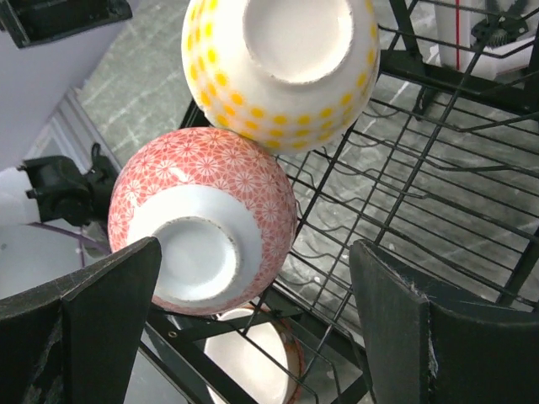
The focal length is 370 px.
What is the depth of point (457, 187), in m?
0.378
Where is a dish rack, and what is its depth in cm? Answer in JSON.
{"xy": [476, 194], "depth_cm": 37.0}
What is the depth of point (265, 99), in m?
0.179
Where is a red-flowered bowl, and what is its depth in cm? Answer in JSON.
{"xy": [203, 195], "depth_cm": 18.0}
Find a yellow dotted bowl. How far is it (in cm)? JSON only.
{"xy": [280, 55], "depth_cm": 16.8}
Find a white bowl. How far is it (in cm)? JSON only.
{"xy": [248, 366], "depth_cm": 40.7}
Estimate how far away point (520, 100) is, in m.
0.308
